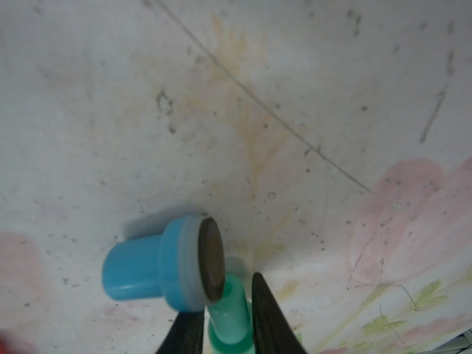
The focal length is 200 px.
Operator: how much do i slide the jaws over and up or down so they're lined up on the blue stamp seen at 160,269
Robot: Left by 1.8 cm, up by 4.1 cm
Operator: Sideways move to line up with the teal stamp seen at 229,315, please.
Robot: Right by 0.1 cm
